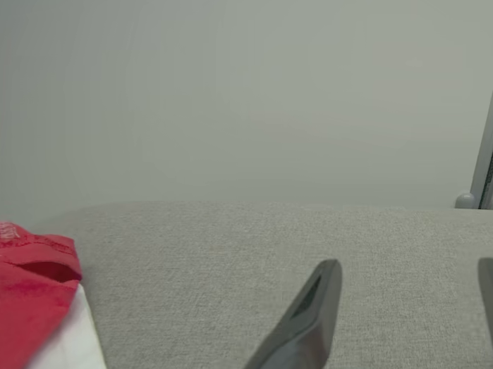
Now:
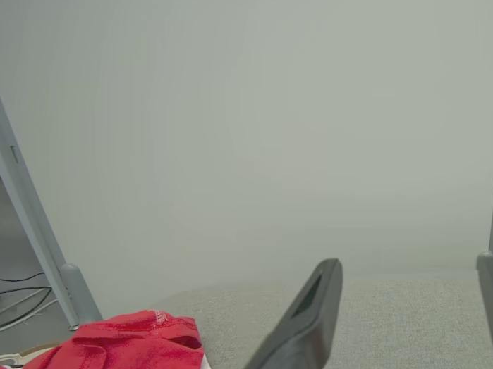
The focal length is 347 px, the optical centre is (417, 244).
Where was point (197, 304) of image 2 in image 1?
[93, 223]
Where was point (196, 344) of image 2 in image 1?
[69, 275]
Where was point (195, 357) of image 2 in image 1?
[61, 293]
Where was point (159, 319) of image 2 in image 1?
[5, 234]
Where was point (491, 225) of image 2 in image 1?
[476, 164]
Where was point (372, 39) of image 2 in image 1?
out of view
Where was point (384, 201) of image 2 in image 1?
[355, 122]
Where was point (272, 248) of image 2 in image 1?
[216, 169]
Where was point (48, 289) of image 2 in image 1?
out of view
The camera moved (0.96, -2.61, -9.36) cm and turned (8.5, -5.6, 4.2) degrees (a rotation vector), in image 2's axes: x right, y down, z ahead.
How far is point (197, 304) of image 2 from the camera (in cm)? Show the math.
Same point in image 1: (93, 223)
Lens distortion: too large to triangulate
Depth ≈ 42.4 cm
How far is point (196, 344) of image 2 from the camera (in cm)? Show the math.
Same point in image 1: (69, 275)
Lens distortion: too large to triangulate
Depth ≈ 32.5 cm
